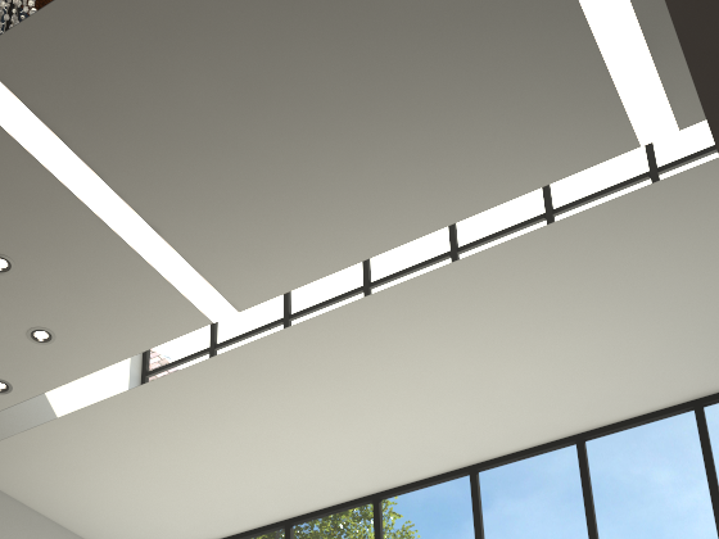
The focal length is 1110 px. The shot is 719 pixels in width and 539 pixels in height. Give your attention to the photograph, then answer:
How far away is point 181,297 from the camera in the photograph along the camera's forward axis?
7173 mm

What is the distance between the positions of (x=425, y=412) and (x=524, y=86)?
2935 millimetres

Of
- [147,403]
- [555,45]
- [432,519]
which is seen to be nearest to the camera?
[555,45]

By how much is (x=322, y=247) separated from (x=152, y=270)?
3.46ft

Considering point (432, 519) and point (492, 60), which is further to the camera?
point (432, 519)

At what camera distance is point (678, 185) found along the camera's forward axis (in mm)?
6680

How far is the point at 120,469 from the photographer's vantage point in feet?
28.7

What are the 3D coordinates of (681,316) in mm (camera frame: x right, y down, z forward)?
(2072, 327, 7578)

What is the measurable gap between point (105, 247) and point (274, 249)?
3.29 feet

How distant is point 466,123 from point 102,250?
2235 millimetres

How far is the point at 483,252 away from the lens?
7.01m

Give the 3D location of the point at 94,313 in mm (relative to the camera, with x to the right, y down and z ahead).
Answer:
(-1709, 264, 7250)

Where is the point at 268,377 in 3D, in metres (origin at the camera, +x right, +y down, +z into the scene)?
(-0.63, 0.74, 7.88)

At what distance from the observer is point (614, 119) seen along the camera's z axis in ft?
20.7

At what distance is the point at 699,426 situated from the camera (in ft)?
26.9

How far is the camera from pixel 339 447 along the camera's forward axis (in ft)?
28.3

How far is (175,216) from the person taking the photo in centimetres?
663

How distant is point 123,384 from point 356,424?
177cm

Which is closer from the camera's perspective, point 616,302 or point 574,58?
point 574,58

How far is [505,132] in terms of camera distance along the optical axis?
6.32 m

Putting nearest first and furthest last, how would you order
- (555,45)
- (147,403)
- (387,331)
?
(555,45)
(387,331)
(147,403)

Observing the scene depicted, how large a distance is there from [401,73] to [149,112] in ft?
4.22

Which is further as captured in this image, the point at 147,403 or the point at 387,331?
the point at 147,403
